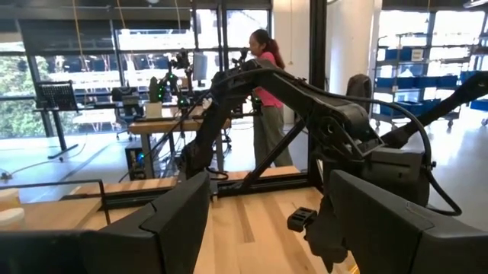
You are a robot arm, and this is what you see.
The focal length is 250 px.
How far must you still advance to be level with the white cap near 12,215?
Counting only the direction the gripper points, the white cap near 12,215 is ahead of the jaw tips by 12.9 cm.
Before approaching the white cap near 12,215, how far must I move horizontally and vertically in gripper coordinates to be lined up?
The in-plane displacement from the gripper axis to the white cap near 12,215 amounts to 27.0 cm left and 11.7 cm down.
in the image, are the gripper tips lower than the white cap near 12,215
No.
